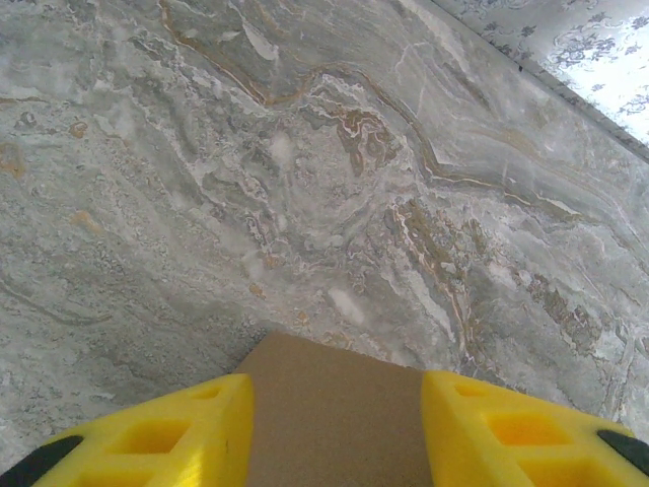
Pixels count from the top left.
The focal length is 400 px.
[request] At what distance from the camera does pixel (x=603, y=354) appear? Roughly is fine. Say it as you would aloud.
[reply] Four hundred five millimetres
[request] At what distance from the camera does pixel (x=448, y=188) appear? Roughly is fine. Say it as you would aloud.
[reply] Three hundred twenty-two millimetres
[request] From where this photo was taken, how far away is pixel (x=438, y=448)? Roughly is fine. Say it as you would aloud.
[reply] Seventy-nine millimetres
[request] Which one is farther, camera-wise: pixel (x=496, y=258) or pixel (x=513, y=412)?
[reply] Pixel (x=496, y=258)
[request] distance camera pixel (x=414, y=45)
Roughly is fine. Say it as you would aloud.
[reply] Three hundred nineteen millimetres
